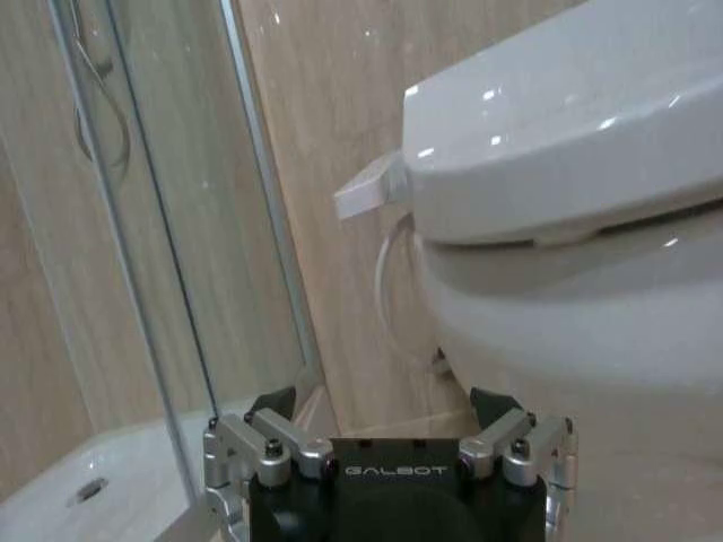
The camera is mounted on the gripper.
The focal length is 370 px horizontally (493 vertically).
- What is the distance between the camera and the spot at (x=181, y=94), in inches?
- about 39.6 inches
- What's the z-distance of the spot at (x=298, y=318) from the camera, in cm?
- about 100.2 centimeters
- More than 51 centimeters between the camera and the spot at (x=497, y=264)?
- no
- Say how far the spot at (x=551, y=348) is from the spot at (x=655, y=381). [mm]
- about 51 millimeters
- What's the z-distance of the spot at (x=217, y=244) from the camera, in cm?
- about 103.4 centimeters
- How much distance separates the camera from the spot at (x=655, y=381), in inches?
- about 7.7 inches
